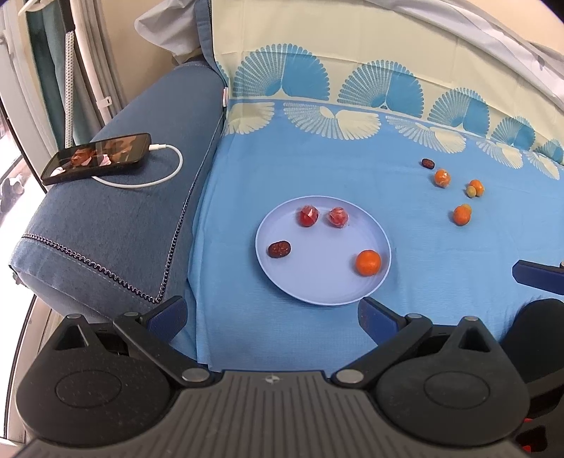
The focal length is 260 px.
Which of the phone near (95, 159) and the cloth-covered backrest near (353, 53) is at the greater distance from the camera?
the cloth-covered backrest
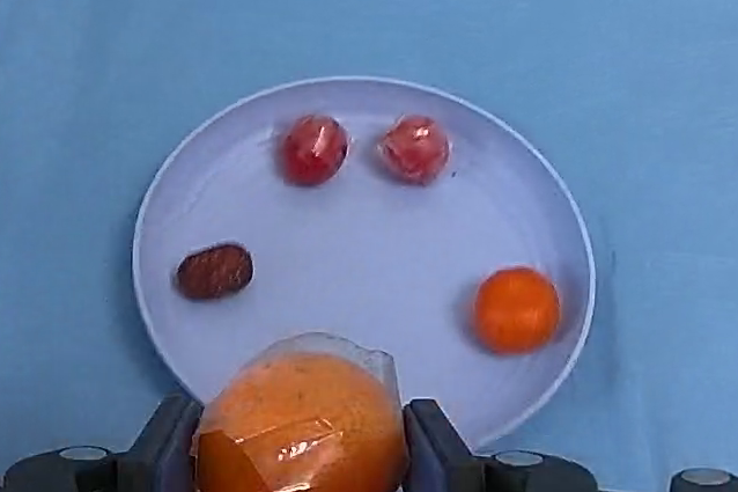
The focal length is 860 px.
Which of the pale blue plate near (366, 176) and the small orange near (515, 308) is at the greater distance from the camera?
the pale blue plate
